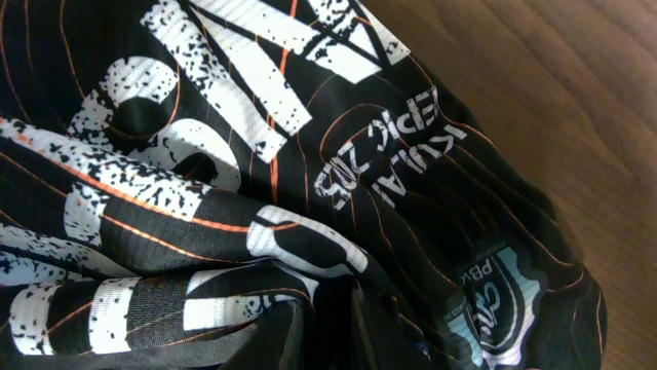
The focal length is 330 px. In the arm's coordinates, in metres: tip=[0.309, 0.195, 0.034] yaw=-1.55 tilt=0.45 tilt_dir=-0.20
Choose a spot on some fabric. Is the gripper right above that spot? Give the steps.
Fabric: pixel (272, 215)
Spot straight below the gripper: (324, 305)
Offset right in the image: about -0.014 m
Offset up in the image: about 0.026 m
Image right, in the arm's axes = (cos(yaw), sin(yaw)) = (cos(-1.55), sin(-1.55)) = (0.021, -1.000)
Image up, in the arm's axes = (-sin(yaw), cos(yaw)) = (1.000, 0.021)
Move = offset right * image right + offset up * image up = -0.014 * (0.021, -1.000) + 0.026 * (1.000, 0.021) = (0.026, 0.015) m
Target = tip + move = (0.309, 0.195) + (0.026, 0.015) = (0.335, 0.210) m
Length of the move = sqrt(0.026^2 + 0.015^2) = 0.030 m
Lined up (within 0.02 m)? 0.030 >= 0.02, so no
